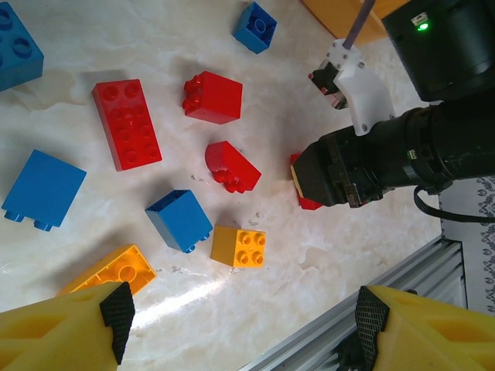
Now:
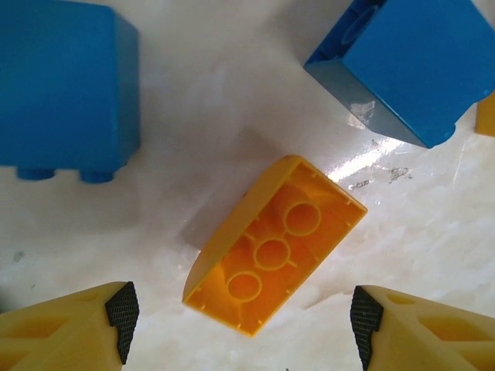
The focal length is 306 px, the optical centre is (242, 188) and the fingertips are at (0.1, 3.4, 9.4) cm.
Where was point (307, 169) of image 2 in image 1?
[135, 250]
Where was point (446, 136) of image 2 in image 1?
[189, 248]
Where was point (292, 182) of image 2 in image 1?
[127, 255]
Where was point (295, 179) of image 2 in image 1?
[129, 254]
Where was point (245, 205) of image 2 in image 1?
[99, 264]
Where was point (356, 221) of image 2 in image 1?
[151, 279]
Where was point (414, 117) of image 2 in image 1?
[180, 240]
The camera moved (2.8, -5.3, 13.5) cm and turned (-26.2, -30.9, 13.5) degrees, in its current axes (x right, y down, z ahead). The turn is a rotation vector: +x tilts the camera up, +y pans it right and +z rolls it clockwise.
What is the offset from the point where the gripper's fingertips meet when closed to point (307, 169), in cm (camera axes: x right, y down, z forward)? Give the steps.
Match in image 1: (135, 250)
Lens distortion: small
Without the rotation = (135, 250) rotated by (26.2, 30.9, -13.5) degrees = (306, 108)
Parallax in y = 108 - 169 = -61 px
Pixels from centre = 108 - 188 = -80 px
Depth = (focal length × move down - pixels from centre × move ahead) / parallax = (306 × (-5.3) - (-80) × 13.5) / (-61) = (-1621.8 - (-1080)) / (-61) = -541.8 / (-61) = 8.9 cm
Right of the camera = (x - centre x) × depth / focal length = (307 - 242) × 8.9 / 306 = 1.9 cm
Down from the camera = (y - centre y) × depth / focal length = (169 - 188) × 8.9 / 306 = -0.6 cm
Offset = (right, down, depth) - fingertips = (1.9, -0.6, 8.9) - (0.1, 3.4, 9.4) = (1.8, -4.0, -0.5) cm
Between the fingers? no
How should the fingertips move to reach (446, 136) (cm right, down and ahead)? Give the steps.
Match in image 1: (189, 248)
Lens distortion: small
Without the rotation = (189, 248) rotated by (26.2, 30.9, -13.5) degrees = (361, 92)
Parallax in x = 361 - 446 = -85 px
Pixels from centre = 361 - 242 = 119 px
Depth = (focal length × move right - pixels from centre × move ahead) / parallax = (306 × 2.8 - 119 × 13.5) / (-85) = (856.8 - 1606.5) / (-85) = -749.7 / (-85) = 8.8 cm
Right of the camera = (x - centre x) × depth / focal length = (446 - 242) × 8.8 / 306 = 5.9 cm
Down from the camera = (y - centre y) × depth / focal length = (136 - 188) × 8.8 / 306 = -1.5 cm
Offset = (right, down, depth) - fingertips = (5.9, -1.5, 8.8) - (0.1, 3.4, 9.4) = (5.8, -4.9, -0.6) cm
Between the fingers? no
